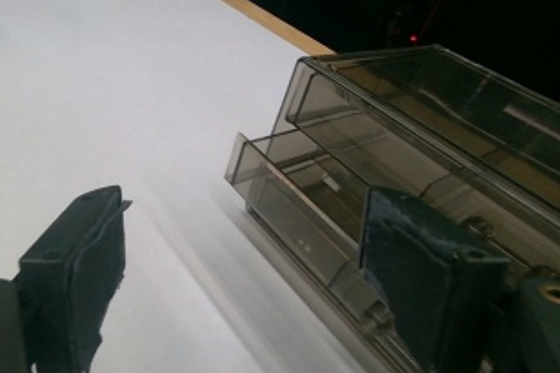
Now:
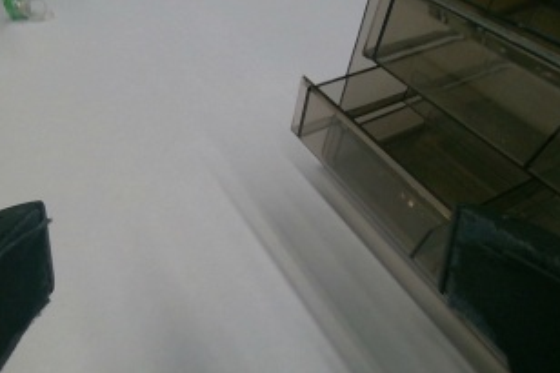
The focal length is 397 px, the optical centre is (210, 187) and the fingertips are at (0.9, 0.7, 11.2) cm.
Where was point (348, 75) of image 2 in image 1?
[272, 135]
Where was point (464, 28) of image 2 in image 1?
[360, 105]
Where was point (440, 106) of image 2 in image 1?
[344, 163]
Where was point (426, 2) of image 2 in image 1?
[334, 84]
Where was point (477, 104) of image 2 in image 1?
[370, 163]
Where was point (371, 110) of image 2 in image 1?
[290, 164]
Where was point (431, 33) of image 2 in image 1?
[337, 107]
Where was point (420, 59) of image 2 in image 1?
[328, 126]
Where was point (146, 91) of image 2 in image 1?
[79, 134]
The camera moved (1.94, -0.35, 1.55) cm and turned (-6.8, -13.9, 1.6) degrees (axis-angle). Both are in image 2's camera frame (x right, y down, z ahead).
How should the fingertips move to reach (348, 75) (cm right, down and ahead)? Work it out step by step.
In image 1: (272, 135)
Lens distortion: small
Without the rotation = (272, 135) rotated by (6.8, 13.9, -1.6) degrees = (377, 77)
Disparity in x = 377 − 348 = 29 px
Pixels from centre = 377 − 210 = 167 px
Depth = (focal length × move right − pixels from centre × move ahead) ÷ disparity = (397 × 1.94 − 167 × 1.55) ÷ 29 = (770.18 − 258.85) ÷ 29 = 511.33 ÷ 29 = 17.6 cm
Right of the camera = (x − centre x) × depth ÷ focal length = (348 − 210) × 17.6 ÷ 397 = 6.1 cm
Down from the camera = (y − centre y) × depth ÷ focal length = (75 − 187) × 17.6 ÷ 397 = -5.0 cm
Offset = (right, down, depth) − fingertips = (6.1, -5.0, 17.6) − (0.9, 0.7, 11.2) = (5.2, -5.7, 6.4) cm
Between the fingers? no
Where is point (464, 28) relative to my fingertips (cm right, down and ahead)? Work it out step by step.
In image 1: (360, 105)
Lens distortion: small
Without the rotation = (360, 105) rotated by (6.8, 13.9, -1.6) degrees = (489, 32)
Disparity in x = 489 − 464 = 25 px
Pixels from centre = 489 − 210 = 279 px
Depth = (focal length × move right − pixels from centre × move ahead) ÷ disparity = (397 × 1.94 − 279 × 1.55) ÷ 25 = (770.18 − 432.45) ÷ 25 = 337.73 ÷ 25 = 13.5 cm
Right of the camera ≈ 8.8 cm
Down from the camera ≈ -5.5 cm
Offset = (right, down, depth) − fingertips = (8.8, -5.5, 13.5) − (0.9, 0.7, 11.2) = (7.9, -6.2, 2.3) cm
Between the fingers? no
